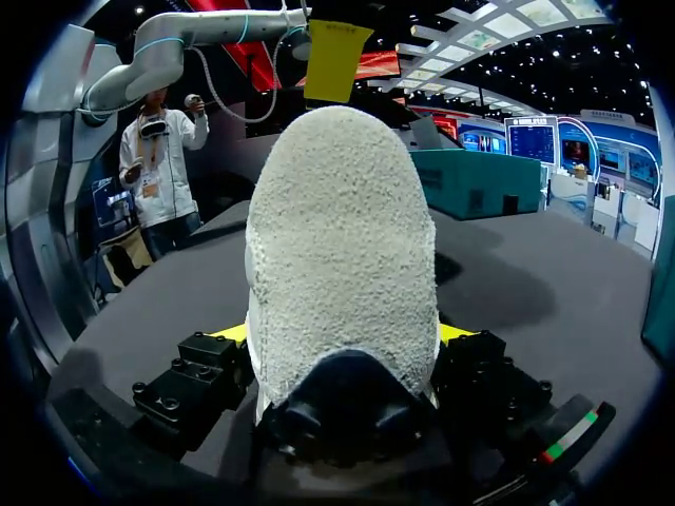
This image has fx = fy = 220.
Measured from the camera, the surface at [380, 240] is 6.3 centimetres away.
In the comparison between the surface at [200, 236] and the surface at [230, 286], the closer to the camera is the surface at [230, 286].
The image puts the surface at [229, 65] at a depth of 270.4 centimetres.
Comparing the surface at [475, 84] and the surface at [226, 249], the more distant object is the surface at [475, 84].
